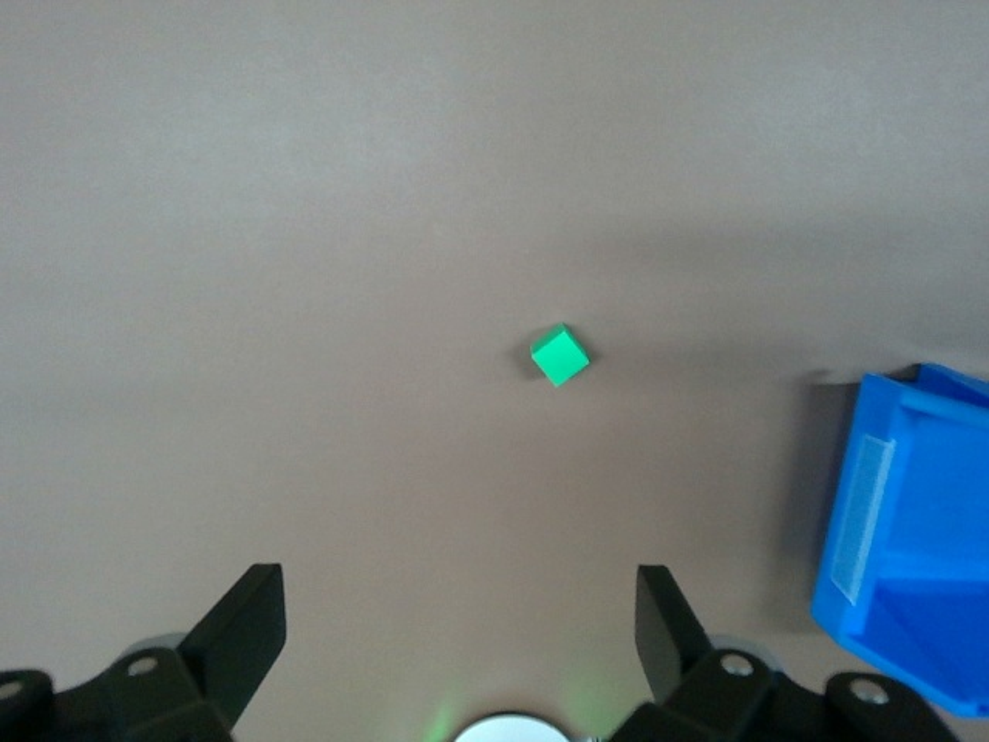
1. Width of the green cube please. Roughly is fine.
My estimate is 37 millimeters.
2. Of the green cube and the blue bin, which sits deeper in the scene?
The farther one is the blue bin.
